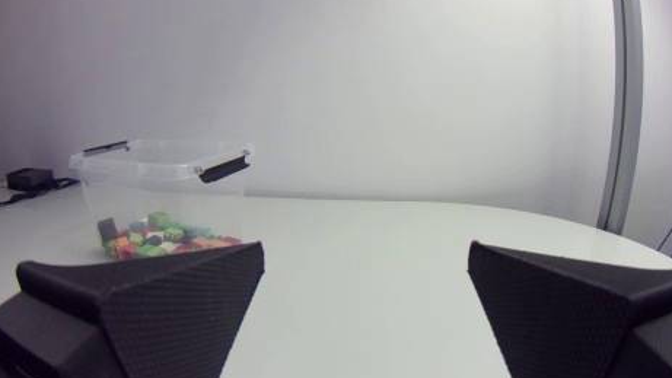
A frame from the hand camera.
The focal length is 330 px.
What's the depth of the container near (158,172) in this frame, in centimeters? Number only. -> 34
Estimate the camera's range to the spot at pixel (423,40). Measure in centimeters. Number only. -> 70
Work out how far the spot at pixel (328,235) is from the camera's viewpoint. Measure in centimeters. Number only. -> 61
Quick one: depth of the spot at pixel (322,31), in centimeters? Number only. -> 72
